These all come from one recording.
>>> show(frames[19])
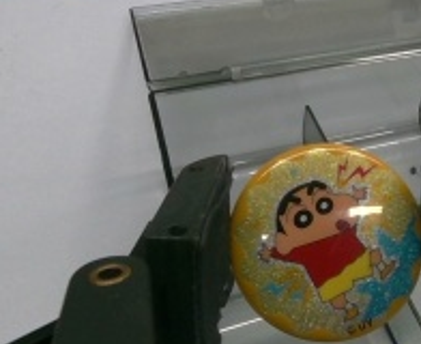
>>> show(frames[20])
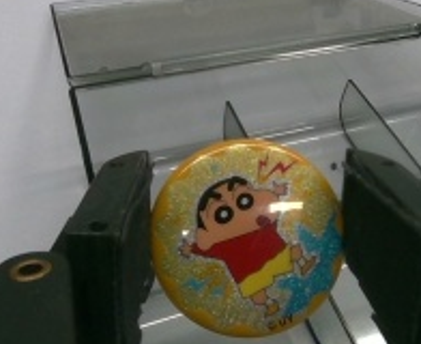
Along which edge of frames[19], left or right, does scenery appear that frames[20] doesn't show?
Left.
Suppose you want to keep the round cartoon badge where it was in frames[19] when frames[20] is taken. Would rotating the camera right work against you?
Yes.
